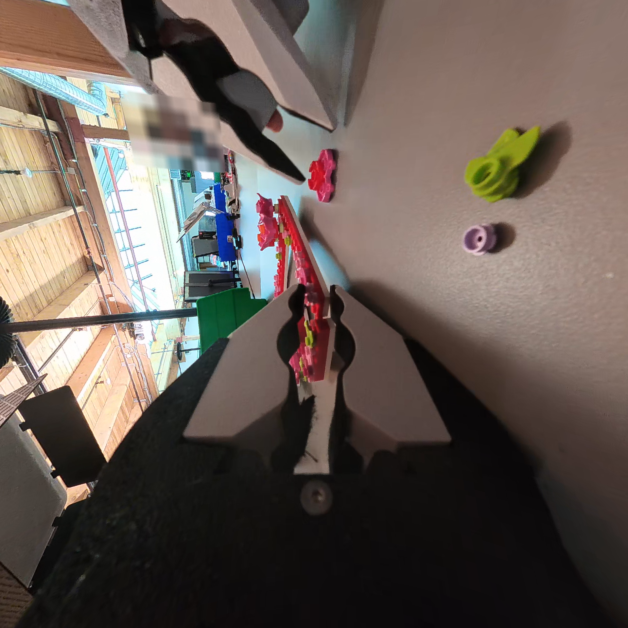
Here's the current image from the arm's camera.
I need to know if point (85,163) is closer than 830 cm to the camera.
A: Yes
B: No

A

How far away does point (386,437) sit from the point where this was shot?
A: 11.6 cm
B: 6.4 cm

B

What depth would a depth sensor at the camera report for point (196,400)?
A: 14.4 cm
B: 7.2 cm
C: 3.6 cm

B

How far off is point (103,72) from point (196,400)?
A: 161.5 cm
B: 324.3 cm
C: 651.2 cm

A

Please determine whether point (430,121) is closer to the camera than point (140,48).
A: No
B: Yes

B

